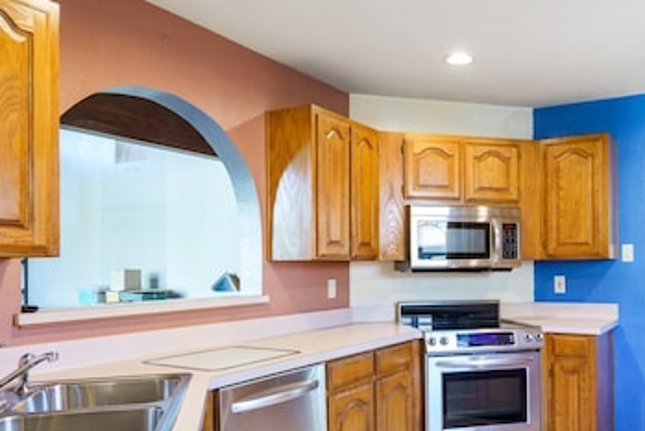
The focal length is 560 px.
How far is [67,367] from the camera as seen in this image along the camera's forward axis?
2.16 metres

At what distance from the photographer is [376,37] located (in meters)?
2.81

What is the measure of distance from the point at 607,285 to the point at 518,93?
1.40 metres

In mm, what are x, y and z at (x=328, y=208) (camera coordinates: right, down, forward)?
(46, -33, 3004)

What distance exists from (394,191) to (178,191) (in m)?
2.67

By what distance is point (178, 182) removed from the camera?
5456 mm

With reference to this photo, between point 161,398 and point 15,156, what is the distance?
85 cm

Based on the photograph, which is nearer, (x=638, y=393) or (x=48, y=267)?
(x=638, y=393)

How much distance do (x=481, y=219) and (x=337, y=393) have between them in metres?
1.53

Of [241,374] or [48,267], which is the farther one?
[48,267]

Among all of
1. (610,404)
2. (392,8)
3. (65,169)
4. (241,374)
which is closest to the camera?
(241,374)

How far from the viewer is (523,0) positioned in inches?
91.6

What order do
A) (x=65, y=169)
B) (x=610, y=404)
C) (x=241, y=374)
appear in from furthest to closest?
(x=65, y=169)
(x=610, y=404)
(x=241, y=374)

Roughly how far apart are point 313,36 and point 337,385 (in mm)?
1661

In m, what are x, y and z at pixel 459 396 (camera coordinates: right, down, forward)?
(0.77, 1.02, 3.00)

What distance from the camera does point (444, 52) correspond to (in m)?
2.95

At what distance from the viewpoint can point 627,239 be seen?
3403 millimetres

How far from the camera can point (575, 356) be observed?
2990 mm

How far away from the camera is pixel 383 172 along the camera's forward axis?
3.38m

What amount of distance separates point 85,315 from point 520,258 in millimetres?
2451

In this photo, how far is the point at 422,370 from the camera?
303cm

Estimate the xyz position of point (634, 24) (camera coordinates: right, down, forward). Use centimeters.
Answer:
(144, -88, 246)

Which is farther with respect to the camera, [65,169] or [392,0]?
[65,169]
